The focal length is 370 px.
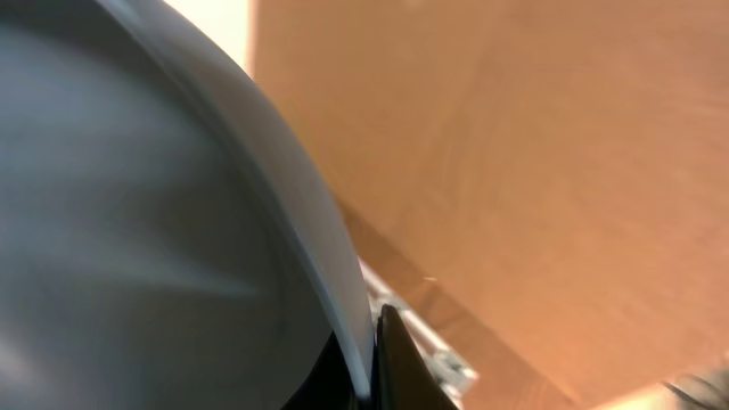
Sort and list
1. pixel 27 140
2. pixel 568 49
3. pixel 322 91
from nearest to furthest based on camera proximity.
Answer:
pixel 27 140, pixel 568 49, pixel 322 91

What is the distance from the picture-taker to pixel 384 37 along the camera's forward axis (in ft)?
1.60

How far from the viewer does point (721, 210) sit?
343 mm

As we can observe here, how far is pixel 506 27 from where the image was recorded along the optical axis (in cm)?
39.1

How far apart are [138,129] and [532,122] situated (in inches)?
16.03

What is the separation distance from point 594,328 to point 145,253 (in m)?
0.54

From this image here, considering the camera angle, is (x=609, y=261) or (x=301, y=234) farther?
(x=609, y=261)

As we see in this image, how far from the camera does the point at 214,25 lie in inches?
24.54

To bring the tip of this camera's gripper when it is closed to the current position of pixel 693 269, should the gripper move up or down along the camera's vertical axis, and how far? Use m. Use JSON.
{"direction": "down", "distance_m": 0.033}

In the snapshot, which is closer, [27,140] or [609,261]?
[27,140]

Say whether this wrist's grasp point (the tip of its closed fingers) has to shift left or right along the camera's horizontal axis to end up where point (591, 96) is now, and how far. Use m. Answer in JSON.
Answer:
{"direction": "right", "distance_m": 0.232}

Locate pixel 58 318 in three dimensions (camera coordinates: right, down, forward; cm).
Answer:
(-11.5, 4.4, 13.9)

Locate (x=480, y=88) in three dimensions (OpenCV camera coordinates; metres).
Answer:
(0.140, -0.136, 0.435)

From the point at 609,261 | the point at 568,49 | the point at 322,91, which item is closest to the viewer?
the point at 568,49

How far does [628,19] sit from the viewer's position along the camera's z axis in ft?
1.07

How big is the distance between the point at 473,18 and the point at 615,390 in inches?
20.41

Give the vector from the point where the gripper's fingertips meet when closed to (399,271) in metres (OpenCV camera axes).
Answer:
(0.064, 0.080, 0.529)

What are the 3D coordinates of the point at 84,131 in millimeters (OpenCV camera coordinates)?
(-84, -22, 112)

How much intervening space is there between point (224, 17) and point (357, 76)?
0.28 metres

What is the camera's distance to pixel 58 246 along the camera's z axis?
0.13 metres

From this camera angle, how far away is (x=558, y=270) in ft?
1.55

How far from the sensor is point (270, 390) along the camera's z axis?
0.420 feet

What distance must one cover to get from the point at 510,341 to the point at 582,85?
0.39 metres

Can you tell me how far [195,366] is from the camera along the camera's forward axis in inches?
5.38

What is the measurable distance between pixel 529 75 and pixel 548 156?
93mm

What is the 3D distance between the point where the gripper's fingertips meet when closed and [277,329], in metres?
0.04

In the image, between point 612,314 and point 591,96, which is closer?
point 591,96
